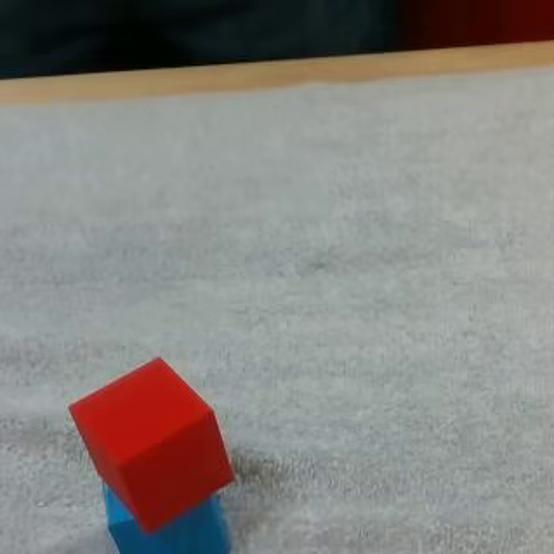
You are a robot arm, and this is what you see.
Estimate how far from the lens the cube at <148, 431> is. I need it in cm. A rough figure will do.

37 cm

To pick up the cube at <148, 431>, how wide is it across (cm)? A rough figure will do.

5 cm

